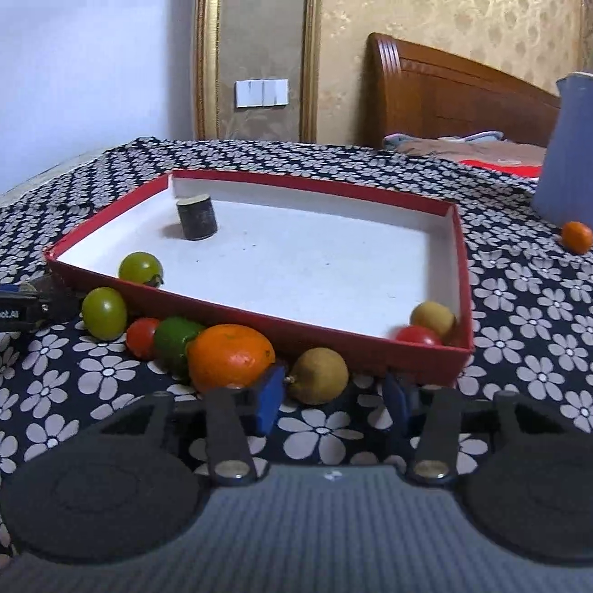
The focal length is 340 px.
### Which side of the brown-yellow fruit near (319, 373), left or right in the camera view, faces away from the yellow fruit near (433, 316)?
left

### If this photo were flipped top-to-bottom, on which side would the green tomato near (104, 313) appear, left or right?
left

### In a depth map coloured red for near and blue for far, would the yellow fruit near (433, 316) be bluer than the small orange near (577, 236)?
no

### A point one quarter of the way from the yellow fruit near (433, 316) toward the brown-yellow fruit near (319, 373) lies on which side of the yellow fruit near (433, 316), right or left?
left

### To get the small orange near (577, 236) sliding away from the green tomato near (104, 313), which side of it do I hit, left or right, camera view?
left

